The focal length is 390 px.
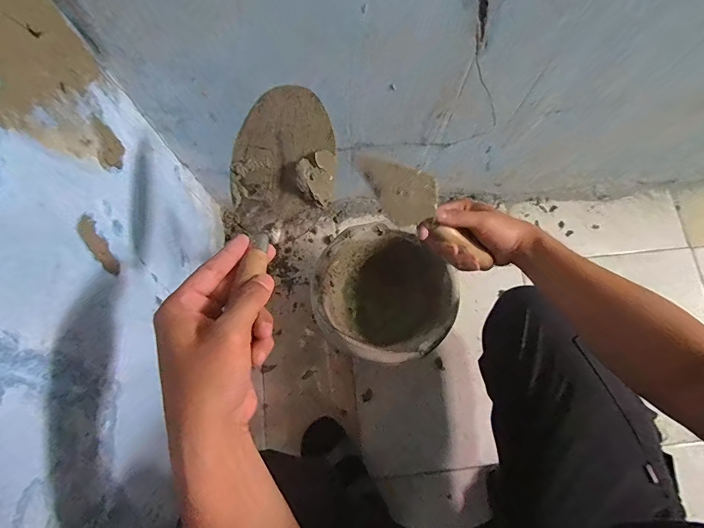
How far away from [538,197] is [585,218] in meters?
0.12

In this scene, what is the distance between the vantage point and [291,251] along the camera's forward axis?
2.906ft

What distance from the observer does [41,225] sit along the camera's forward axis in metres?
0.33

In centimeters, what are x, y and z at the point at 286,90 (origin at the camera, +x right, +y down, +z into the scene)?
(-7.0, -18.5, 41.9)

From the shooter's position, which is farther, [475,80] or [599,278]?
[475,80]

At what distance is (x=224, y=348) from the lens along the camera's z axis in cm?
26.6

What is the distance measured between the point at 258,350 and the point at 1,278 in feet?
0.64

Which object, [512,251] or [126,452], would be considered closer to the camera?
[126,452]

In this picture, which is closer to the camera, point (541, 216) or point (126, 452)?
point (126, 452)

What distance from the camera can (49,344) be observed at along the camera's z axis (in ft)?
1.08

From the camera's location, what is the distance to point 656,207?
94.2 cm

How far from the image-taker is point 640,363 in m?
0.43

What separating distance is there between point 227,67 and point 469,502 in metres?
0.85

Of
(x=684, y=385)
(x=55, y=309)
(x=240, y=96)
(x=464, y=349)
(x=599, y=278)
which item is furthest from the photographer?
(x=464, y=349)

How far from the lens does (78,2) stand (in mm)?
380

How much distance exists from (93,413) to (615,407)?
609 millimetres

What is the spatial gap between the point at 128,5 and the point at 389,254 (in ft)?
1.96

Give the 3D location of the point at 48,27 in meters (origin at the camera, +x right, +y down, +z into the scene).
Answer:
(-0.280, -0.218, 0.363)

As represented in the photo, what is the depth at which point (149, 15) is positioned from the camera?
0.40 metres

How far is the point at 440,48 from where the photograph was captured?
492mm

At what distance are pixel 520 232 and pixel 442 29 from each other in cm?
26.0

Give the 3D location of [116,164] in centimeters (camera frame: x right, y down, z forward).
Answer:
(-27.6, -11.6, 46.1)

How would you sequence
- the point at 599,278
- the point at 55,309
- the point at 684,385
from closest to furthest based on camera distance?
the point at 55,309 → the point at 684,385 → the point at 599,278
